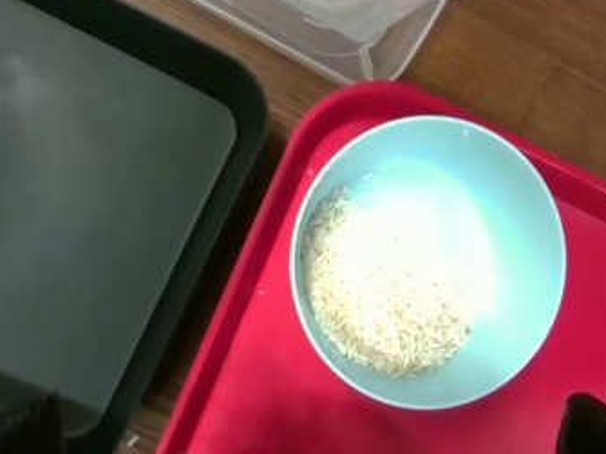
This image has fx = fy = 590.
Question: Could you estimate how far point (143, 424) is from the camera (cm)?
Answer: Roughly 26.6 centimetres from the viewpoint.

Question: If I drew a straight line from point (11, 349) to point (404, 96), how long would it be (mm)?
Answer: My estimate is 206 millimetres.

